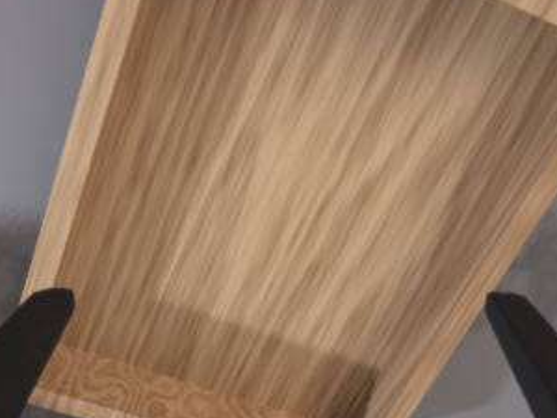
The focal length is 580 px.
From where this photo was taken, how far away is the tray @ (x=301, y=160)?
15.7cm.

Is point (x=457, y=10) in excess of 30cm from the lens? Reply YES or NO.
NO.

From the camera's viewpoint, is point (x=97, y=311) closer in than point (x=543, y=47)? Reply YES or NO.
NO.

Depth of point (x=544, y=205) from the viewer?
14.2cm.

